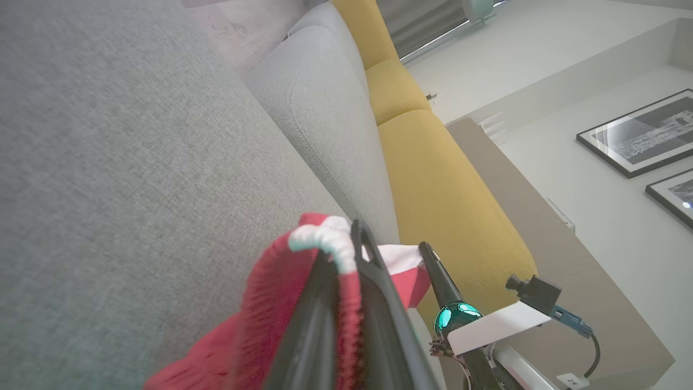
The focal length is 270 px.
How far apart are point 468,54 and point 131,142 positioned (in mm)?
2961

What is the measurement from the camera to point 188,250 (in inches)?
4.89

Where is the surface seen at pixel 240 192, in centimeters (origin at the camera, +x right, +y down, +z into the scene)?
(-7.1, -1.1, 17.7)

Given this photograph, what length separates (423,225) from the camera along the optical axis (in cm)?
87.7

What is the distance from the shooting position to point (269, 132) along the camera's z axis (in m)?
0.272

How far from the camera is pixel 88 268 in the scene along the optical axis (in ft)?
0.286

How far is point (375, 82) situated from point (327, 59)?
136.0 centimetres

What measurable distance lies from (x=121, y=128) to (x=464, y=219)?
849 mm

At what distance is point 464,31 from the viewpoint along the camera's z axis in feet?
9.615

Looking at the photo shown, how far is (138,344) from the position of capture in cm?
9.2

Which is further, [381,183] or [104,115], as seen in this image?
[381,183]

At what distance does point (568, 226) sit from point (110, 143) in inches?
51.75

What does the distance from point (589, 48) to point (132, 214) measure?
2446mm

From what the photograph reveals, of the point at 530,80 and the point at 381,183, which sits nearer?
the point at 381,183

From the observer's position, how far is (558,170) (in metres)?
1.443

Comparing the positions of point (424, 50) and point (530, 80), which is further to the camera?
point (424, 50)

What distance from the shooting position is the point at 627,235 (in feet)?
3.489

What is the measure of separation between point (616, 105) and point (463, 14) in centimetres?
222.9

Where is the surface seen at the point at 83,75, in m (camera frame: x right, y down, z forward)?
(-0.116, -0.059, 0.109)

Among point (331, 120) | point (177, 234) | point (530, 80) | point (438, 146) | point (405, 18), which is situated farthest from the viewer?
point (405, 18)

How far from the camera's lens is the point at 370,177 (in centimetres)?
66.3

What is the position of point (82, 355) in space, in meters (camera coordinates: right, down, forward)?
(-0.083, 0.046, 0.077)

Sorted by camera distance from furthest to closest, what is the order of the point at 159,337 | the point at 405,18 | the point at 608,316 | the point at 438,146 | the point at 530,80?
the point at 405,18 → the point at 530,80 → the point at 438,146 → the point at 608,316 → the point at 159,337
